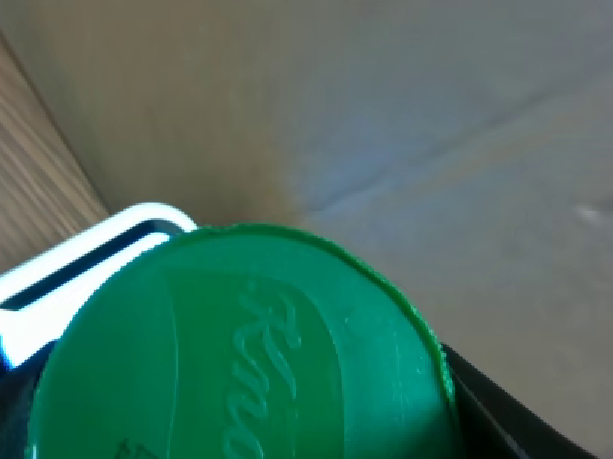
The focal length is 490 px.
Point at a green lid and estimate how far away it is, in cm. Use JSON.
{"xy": [247, 352], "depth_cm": 7.0}
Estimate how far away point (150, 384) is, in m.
0.068
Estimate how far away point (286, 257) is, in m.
0.075
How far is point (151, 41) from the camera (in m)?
0.246
